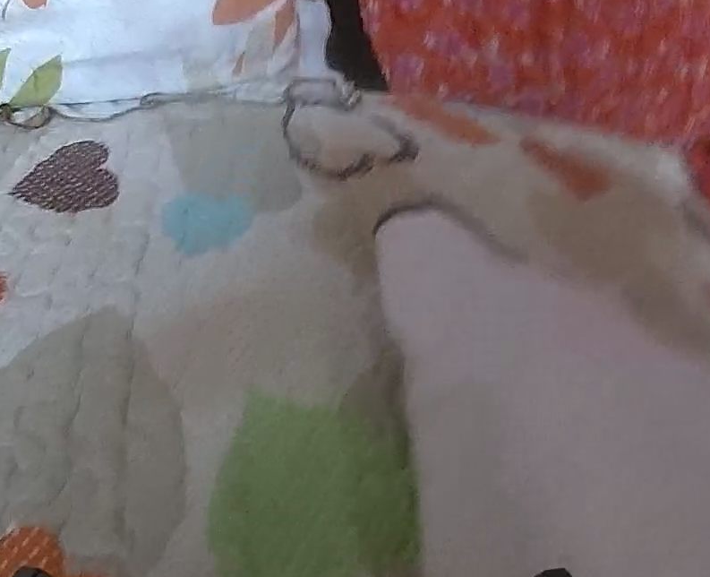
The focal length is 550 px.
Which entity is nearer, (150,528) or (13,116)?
(150,528)

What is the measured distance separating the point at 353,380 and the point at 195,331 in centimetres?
7.3

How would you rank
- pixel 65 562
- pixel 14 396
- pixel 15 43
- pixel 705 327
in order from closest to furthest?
1. pixel 65 562
2. pixel 14 396
3. pixel 15 43
4. pixel 705 327

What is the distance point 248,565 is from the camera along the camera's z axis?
0.161 meters

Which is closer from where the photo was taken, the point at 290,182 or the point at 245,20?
the point at 290,182

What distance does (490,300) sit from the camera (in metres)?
0.233

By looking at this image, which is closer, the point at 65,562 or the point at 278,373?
the point at 65,562

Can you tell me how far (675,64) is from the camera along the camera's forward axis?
0.541 m

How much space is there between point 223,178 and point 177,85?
12.1 centimetres

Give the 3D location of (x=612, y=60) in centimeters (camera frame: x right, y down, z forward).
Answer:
(29.2, -27.1, 54.2)

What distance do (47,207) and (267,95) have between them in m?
0.199

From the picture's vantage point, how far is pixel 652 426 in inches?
7.77

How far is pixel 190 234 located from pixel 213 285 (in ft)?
0.145

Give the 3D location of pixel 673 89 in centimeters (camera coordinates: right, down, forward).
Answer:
(38.8, -26.3, 56.4)

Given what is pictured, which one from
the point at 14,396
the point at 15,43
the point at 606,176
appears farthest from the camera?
the point at 606,176

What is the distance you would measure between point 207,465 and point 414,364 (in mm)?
88

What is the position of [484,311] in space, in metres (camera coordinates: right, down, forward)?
(0.054, 0.008, 0.227)

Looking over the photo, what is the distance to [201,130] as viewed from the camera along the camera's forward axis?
37.1 centimetres

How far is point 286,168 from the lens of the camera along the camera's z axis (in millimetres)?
352

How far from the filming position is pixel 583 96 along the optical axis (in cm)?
57.2

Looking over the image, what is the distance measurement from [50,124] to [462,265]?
0.306 meters

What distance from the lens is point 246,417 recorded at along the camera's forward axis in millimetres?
206

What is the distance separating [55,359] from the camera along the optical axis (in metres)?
0.210
